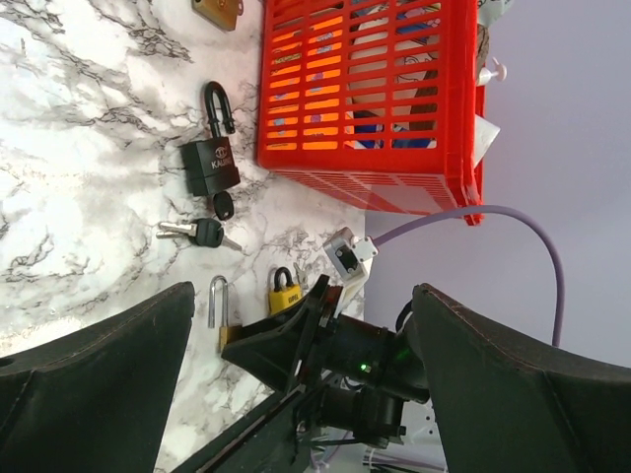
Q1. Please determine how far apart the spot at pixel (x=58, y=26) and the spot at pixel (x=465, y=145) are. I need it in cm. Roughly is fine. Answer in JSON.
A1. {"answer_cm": 30}

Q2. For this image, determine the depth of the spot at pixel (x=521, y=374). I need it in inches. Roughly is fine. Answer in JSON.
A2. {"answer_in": 3}

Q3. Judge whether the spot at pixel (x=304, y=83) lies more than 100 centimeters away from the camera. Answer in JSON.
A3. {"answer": false}

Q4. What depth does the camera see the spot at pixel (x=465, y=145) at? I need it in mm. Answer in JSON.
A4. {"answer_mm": 321}

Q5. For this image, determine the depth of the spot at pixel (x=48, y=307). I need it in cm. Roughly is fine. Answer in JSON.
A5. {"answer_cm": 24}

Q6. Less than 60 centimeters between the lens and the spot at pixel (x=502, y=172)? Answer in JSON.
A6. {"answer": false}

